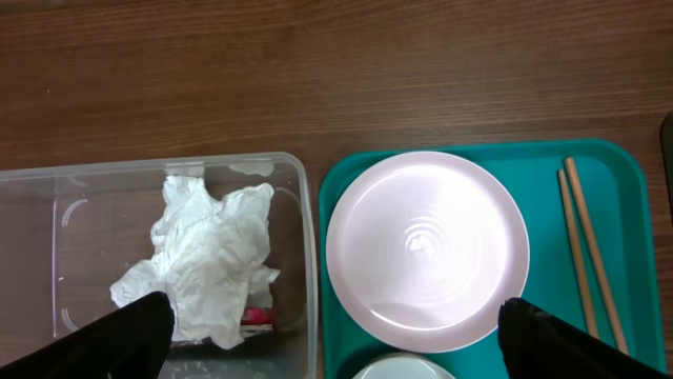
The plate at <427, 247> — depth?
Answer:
13.3 inches
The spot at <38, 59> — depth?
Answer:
15.7 inches
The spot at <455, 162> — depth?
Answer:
12.8 inches
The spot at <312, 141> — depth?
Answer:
14.3 inches
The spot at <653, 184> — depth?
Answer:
12.9 inches
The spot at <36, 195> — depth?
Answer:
14.5 inches
